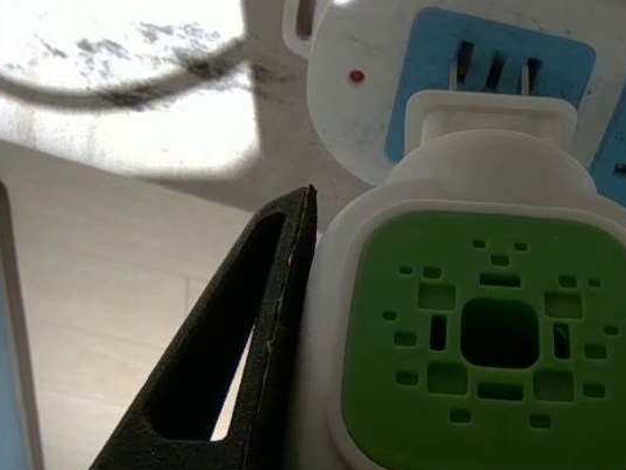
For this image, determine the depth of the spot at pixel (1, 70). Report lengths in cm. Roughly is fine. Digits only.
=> 22
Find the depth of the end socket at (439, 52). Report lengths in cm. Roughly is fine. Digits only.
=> 17
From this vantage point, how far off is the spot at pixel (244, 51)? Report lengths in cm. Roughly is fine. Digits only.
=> 20
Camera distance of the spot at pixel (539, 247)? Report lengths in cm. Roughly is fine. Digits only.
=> 9
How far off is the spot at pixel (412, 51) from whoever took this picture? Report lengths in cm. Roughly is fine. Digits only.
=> 17
